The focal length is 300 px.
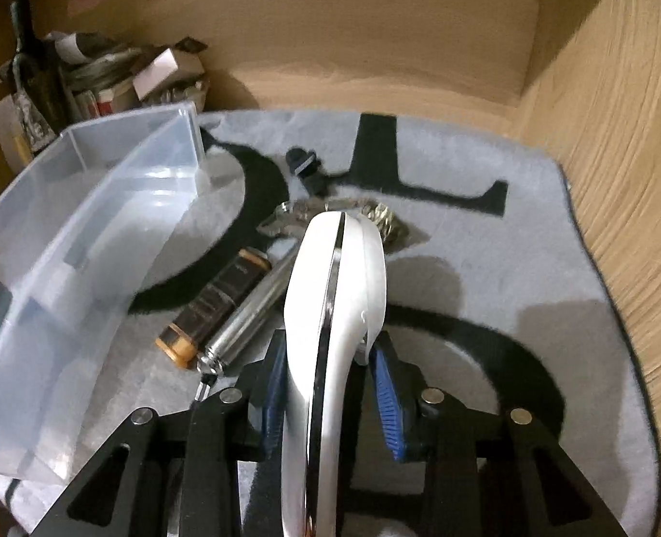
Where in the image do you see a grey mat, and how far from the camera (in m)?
(505,257), 0.185 m

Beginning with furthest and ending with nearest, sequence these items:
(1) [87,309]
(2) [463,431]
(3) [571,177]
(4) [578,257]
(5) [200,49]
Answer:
(5) [200,49] → (3) [571,177] → (4) [578,257] → (1) [87,309] → (2) [463,431]

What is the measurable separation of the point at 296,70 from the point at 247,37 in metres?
0.083

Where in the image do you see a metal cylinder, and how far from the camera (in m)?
[249,319], 0.144 m

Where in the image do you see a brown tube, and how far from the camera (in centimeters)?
(213, 307), 14.7 centimeters

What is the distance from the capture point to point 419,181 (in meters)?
0.238

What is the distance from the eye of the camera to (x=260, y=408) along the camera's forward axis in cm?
7.5

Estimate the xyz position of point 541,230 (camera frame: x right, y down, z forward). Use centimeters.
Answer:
(17.5, -3.1, 20.1)

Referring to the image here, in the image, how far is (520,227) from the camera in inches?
8.05

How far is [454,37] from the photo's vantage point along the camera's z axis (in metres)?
0.257

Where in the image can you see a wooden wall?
(635,165)

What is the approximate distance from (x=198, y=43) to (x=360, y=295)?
403 millimetres

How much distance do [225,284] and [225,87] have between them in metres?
0.337

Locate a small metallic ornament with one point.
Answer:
(384,223)

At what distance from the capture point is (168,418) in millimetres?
71

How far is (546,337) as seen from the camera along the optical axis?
14.3 cm

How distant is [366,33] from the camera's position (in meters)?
0.277

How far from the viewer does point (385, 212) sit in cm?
17.2

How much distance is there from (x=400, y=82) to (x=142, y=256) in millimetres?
350

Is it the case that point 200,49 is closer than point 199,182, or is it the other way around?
point 199,182

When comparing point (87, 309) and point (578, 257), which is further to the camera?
point (578, 257)

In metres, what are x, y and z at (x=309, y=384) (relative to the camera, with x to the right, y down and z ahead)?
(-0.007, 0.040, 0.096)
